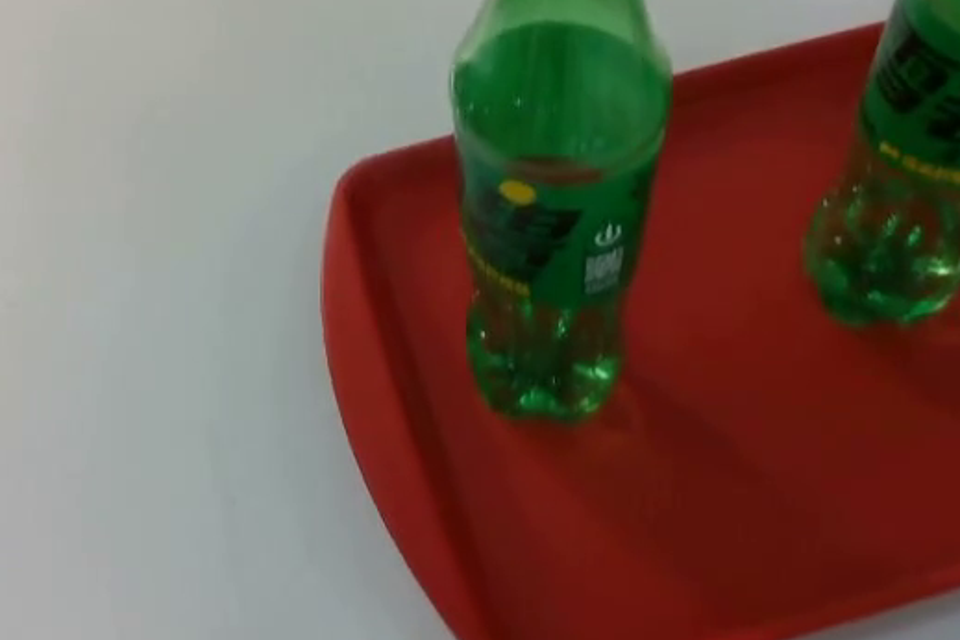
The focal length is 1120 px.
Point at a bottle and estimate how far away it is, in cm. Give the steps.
Location: (561, 71)
Endpoints: (463, 184), (650, 184)
Apparent size = 650 - 463 = 187 px
Actual size ≈ 5.3 cm
Depth = focal length · actual size / apparent size = 1120 · 5.3 / 187 = 31.7 cm
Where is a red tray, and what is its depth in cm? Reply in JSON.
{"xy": [788, 474], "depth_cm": 42.5}
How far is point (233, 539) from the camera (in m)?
0.431
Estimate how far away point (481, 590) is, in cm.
40.3
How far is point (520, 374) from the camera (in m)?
0.417
